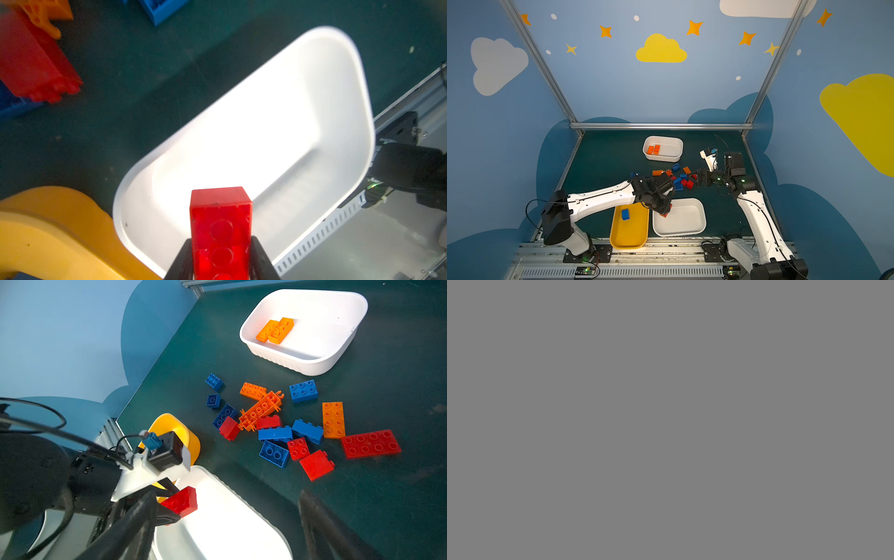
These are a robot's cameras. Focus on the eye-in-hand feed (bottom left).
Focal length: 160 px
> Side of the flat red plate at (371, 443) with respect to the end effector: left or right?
For the flat red plate at (371, 443), it's right.
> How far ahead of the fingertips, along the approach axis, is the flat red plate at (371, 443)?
That'd be 127 millimeters.
